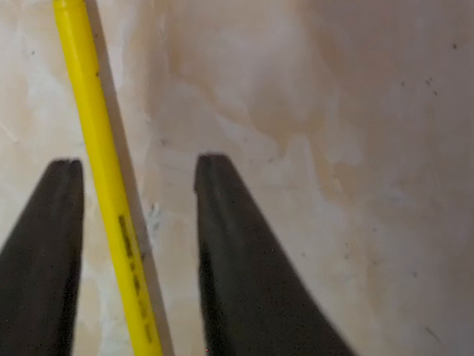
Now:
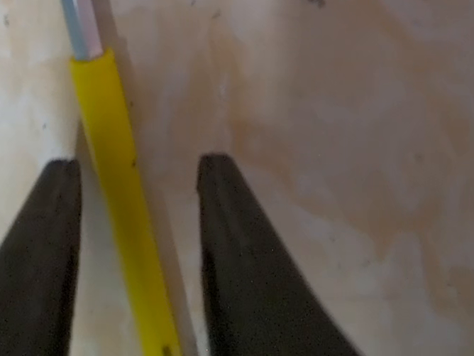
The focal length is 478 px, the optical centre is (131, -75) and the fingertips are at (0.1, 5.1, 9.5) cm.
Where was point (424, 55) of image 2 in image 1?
out of view
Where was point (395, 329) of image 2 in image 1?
[296, 213]
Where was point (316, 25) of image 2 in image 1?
out of view
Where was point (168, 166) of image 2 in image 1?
[123, 83]
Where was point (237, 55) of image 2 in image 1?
out of view
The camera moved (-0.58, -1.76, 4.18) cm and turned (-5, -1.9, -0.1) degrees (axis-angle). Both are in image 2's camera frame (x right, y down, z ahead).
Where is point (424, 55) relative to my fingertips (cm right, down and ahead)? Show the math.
Same point in image 1: out of view, so can't triangulate
Depth by eye ≈ 10.3 cm
Right of the camera ≈ 6.3 cm
Down from the camera ≈ 2.6 cm
Offset = (right, down, depth) - fingertips = (6.3, 2.6, 10.3) - (0.1, 5.1, 9.5) = (6.2, -2.5, 0.8) cm
Between the fingers? no
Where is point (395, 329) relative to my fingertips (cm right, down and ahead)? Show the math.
Same point in image 1: (296, 213)
Lens distortion: small
Without the rotation = (296, 213) rotated by (5, 1.9, 0.1) degrees = (305, 162)
Shift in y = 162 - 329 = -167 px
Pixels from centre = 162 - (-75) = 237 px
Depth = (focal length × move down - pixels from centre × move ahead) / shift = (478 × (-1.76) - 237 × 4.18) / (-167) = (-841.28 - 990.66) / (-167) = -1831.94 / (-167) = 11.0 cm
Right of the camera ≈ 6.1 cm
Down from the camera ≈ 8.7 cm
Offset = (right, down, depth) - fingertips = (6.1, 8.7, 11.0) - (0.1, 5.1, 9.5) = (6.0, 3.6, 1.5) cm
Between the fingers? no
